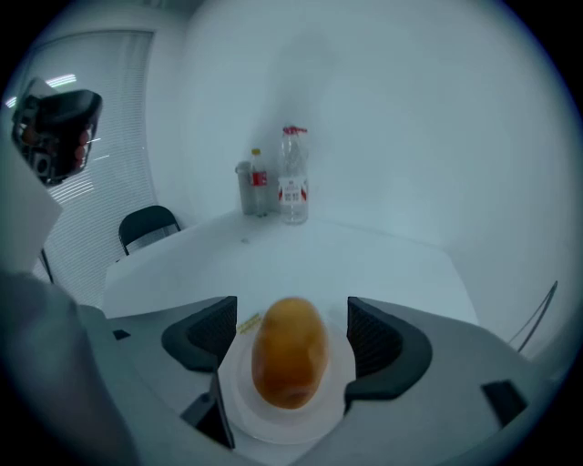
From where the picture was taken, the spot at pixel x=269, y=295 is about 9.5 inches away.
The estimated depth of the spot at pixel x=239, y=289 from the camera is 10.0 inches.
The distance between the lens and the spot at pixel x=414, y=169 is 11.4 inches.
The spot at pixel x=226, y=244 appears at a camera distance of 15.9 inches.
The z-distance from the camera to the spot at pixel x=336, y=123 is 13.6 inches.
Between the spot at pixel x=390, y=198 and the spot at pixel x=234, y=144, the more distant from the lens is the spot at pixel x=234, y=144.
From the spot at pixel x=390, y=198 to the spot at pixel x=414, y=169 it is 4.3 inches.
